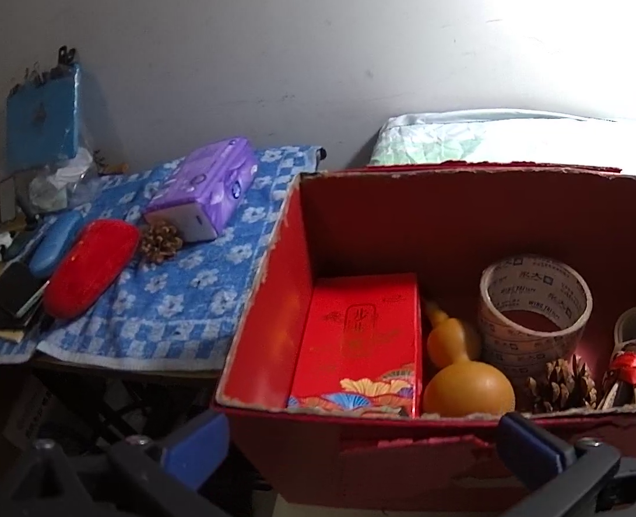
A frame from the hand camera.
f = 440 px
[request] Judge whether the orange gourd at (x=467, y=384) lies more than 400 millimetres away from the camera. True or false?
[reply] false
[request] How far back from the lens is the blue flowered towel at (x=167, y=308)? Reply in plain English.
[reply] 455 millimetres.
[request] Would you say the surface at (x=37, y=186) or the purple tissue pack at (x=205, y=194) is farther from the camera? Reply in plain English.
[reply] The surface at (x=37, y=186) is farther.
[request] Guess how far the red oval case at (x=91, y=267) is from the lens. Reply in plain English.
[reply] The camera is 459 millimetres from the red oval case at (x=91, y=267).
